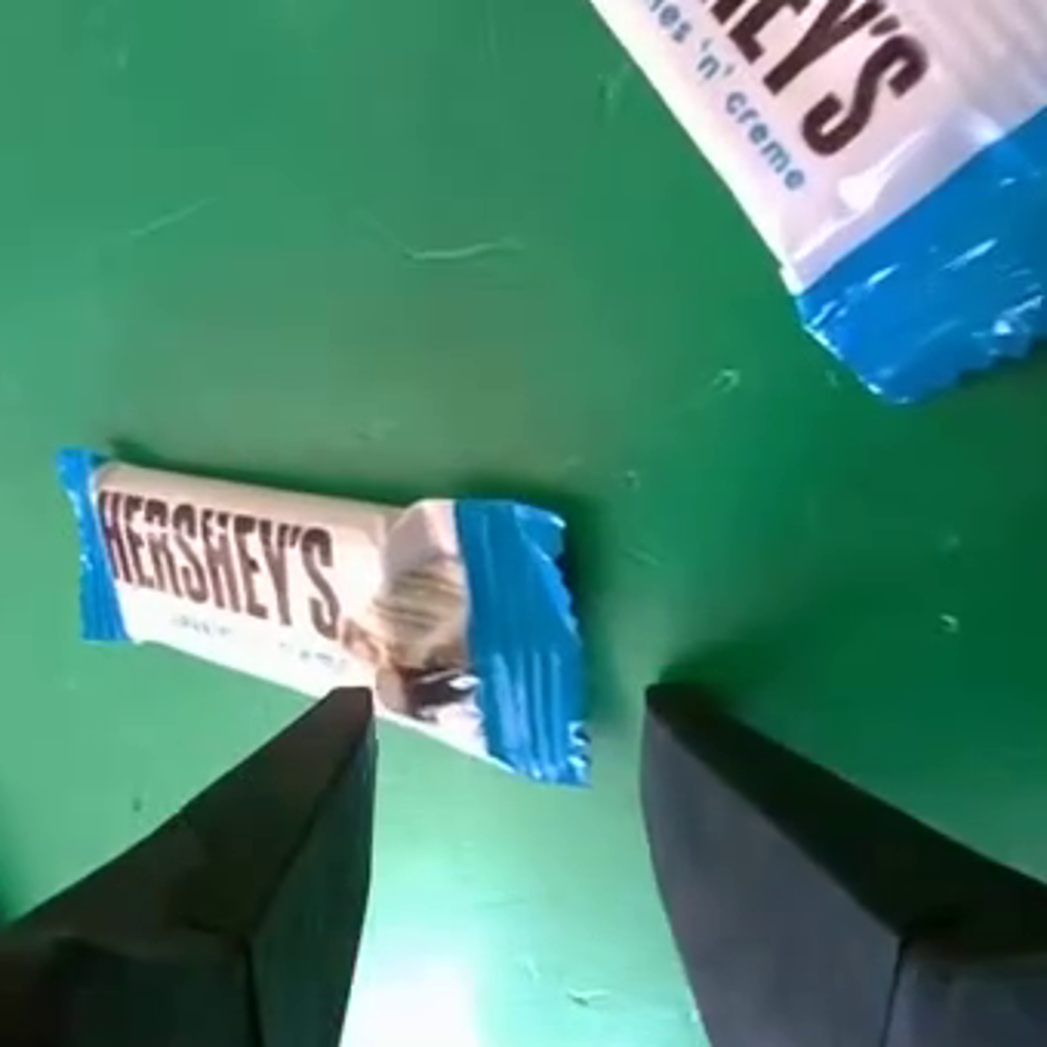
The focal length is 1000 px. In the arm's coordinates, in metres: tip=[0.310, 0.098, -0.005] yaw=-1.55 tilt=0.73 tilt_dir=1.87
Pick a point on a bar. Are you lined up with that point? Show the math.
Bar: at (327, 595)
Spot straight below the gripper: (524, 739)
Gap right in the picture ≈ -0.028 m
Gap up in the picture ≈ 0.009 m
Picture right, in the arm's axes = (cos(yaw), sin(yaw)) = (cos(-1.55), sin(-1.55)) = (0.021, -1.000)
Picture up, in the arm's axes = (-sin(yaw), cos(yaw)) = (1.000, 0.021)
Move = gap right × picture right + gap up × picture up = -0.028 × (0.021, -1.000) + 0.009 × (1.000, 0.021) = (0.008, 0.028) m
New position = tip + move = (0.310, 0.098) + (0.008, 0.028) = (0.318, 0.126) m
Length of the move = √(0.008² + 0.028²) = 0.029 m
Lined up (within 0.02 m)? 0.029 ≥ 0.02, so no
